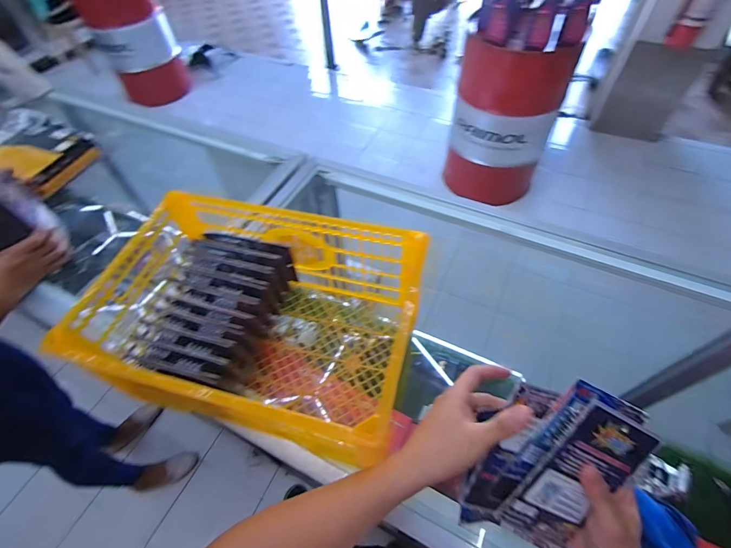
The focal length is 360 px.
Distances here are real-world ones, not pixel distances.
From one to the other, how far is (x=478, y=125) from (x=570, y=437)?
1.722 m

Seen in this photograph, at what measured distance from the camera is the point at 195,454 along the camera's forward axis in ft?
4.644

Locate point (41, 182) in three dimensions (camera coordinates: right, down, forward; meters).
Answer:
(-0.684, -0.193, 0.761)

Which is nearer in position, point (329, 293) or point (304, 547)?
point (304, 547)

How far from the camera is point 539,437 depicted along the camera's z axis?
380 millimetres

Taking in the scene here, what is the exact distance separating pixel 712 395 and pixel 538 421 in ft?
5.283

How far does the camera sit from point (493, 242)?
1767mm

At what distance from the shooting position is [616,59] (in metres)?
2.153

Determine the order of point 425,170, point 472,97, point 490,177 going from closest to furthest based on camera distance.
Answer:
point 472,97 → point 490,177 → point 425,170

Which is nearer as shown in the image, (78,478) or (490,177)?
(78,478)

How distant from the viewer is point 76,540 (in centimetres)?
125.2

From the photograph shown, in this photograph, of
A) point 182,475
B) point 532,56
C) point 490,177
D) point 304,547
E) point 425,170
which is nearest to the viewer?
point 304,547

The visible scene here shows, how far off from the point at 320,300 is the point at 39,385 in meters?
0.823

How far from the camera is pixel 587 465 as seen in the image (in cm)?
36.5

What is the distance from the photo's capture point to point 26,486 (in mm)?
1305

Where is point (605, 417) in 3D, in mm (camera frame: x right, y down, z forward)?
(236, 142, 355)

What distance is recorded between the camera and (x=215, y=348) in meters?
0.503

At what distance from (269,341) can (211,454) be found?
109.4 centimetres

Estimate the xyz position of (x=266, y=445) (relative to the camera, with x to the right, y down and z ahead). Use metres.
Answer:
(-0.382, 0.662, 1.392)

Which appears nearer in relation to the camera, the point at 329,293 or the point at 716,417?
the point at 329,293

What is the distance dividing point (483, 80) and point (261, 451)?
1863 mm

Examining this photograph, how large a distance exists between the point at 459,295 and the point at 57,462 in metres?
1.692

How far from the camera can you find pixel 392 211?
6.145 ft
